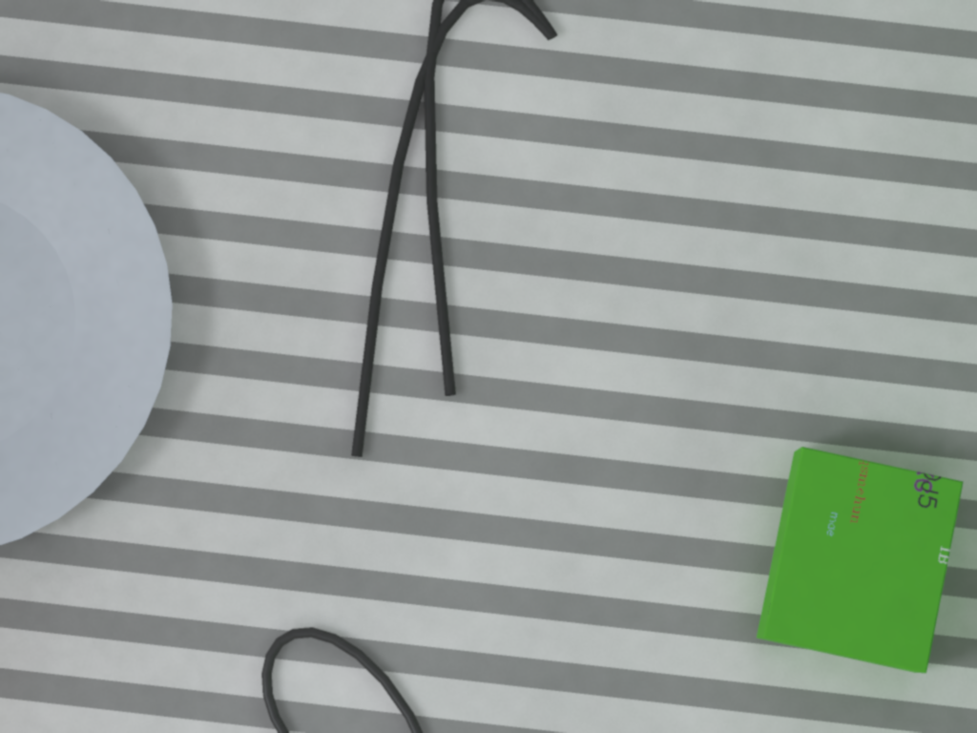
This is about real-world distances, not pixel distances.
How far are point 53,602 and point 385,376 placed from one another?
0.179m

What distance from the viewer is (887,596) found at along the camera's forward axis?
0.998 m

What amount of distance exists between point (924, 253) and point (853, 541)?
0.140 m

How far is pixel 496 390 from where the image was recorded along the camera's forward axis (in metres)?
1.038

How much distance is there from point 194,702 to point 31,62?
30.1 centimetres

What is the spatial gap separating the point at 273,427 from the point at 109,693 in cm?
13.8

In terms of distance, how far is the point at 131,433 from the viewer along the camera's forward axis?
3.336 feet

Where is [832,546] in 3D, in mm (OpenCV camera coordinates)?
(149, 78, 1001)

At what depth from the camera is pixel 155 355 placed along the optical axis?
1.022m

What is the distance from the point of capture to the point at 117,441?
101.8cm

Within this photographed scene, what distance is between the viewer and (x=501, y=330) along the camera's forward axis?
3.417ft

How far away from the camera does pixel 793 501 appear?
1.003 meters

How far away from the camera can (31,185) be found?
1.041 m

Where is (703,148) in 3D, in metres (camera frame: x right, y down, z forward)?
(0.098, -0.099, 1.052)
